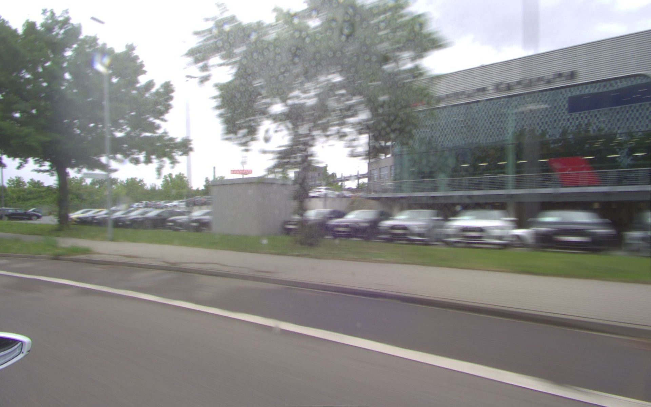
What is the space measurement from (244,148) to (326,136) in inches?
120

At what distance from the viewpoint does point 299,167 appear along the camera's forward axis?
11.5m

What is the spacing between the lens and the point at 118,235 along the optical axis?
57.5ft

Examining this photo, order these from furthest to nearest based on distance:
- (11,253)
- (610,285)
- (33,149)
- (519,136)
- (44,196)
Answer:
1. (44,196)
2. (519,136)
3. (33,149)
4. (11,253)
5. (610,285)

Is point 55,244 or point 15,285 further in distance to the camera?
point 55,244

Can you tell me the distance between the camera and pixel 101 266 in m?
9.76

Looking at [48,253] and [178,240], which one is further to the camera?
[178,240]

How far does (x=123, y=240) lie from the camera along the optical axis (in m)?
15.7

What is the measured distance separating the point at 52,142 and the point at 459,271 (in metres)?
21.0

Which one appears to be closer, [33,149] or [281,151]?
[281,151]

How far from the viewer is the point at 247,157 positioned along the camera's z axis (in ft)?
40.7

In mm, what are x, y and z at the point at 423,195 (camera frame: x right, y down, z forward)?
(7642, -1081, 26026)

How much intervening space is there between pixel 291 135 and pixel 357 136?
2.36 metres

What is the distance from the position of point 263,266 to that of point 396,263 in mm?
3363

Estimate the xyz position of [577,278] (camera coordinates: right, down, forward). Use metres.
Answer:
(4.82, 1.27, 6.38)

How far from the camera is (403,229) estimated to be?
1237 cm

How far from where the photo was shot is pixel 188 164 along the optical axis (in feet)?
59.5

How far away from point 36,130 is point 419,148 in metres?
73.3

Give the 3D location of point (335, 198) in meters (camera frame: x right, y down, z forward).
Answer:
(0.98, -1.09, 34.46)

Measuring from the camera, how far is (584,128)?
73764 millimetres

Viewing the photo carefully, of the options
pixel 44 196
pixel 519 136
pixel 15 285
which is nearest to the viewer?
pixel 15 285

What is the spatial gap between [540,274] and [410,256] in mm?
3064

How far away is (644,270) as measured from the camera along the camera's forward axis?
661cm
